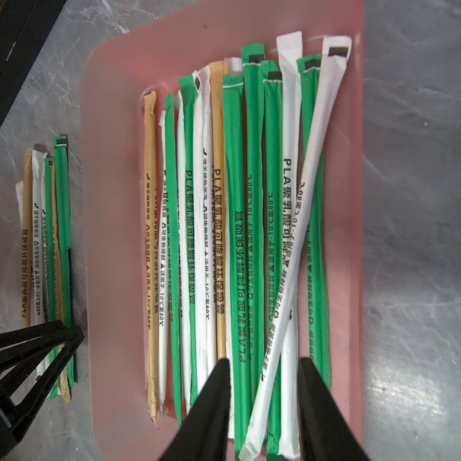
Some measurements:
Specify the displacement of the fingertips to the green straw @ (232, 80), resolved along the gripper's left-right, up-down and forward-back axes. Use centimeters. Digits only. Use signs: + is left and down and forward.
[2.2, -9.1, 12.1]
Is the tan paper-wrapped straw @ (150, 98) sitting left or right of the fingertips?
left
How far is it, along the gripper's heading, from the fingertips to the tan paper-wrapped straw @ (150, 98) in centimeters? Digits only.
16.1
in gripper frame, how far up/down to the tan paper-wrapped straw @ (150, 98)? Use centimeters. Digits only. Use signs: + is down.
-8.1
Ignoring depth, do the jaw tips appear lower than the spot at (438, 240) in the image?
yes
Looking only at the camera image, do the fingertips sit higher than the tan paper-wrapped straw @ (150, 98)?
no
